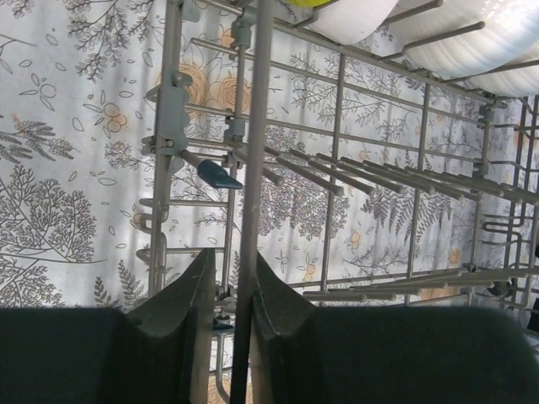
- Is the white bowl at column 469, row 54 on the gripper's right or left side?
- right
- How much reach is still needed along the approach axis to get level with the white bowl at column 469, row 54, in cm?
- 15.4cm
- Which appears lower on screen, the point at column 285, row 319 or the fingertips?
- the point at column 285, row 319
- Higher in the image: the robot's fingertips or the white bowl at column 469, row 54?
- the white bowl at column 469, row 54
